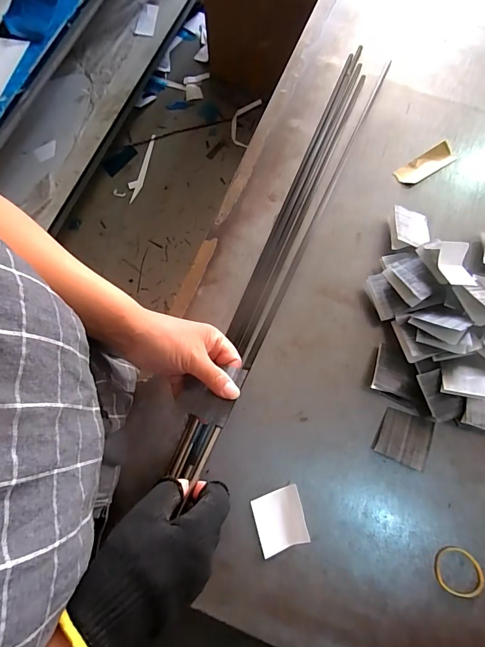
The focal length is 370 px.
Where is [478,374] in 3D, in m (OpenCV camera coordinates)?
(0.263, 0.057, 0.413)

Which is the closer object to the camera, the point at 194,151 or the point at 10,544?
the point at 10,544

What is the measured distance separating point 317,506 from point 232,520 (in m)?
0.09

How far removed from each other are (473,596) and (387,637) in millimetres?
99

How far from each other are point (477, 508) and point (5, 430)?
459 millimetres

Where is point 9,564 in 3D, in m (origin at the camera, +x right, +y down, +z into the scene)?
(-0.113, 0.117, 0.179)

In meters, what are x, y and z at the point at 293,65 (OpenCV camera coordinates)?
(0.078, -0.389, 0.559)

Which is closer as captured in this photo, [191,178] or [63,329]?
[63,329]

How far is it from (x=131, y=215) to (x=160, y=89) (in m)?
0.60

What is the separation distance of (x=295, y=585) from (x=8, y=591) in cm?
29.9

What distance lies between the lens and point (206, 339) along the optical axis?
1.214 ft

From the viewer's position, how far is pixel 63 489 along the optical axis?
22.6 centimetres

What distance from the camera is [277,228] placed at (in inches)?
19.21

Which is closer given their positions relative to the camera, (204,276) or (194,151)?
(204,276)

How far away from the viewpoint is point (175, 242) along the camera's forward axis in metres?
1.40

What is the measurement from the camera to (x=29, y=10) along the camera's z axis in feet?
3.27

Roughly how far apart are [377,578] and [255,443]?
0.595 feet

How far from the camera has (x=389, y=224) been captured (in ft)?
1.61

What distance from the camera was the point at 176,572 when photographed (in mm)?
260

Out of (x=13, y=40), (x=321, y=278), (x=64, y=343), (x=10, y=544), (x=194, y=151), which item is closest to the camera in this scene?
(x=10, y=544)

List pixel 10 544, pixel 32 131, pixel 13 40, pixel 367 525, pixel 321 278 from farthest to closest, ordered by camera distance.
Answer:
pixel 32 131 > pixel 13 40 > pixel 321 278 > pixel 367 525 > pixel 10 544

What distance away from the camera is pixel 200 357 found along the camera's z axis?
1.154ft

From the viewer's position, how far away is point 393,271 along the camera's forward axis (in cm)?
44.1
